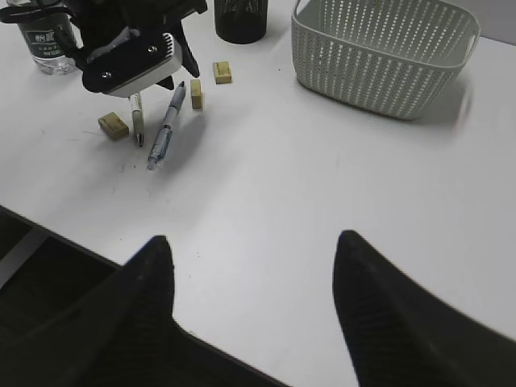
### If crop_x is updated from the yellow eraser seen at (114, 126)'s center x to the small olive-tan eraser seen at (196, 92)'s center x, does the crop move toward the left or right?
right

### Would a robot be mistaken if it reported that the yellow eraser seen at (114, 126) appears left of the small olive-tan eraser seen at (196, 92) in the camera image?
no

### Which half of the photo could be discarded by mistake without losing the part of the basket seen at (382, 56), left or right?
left

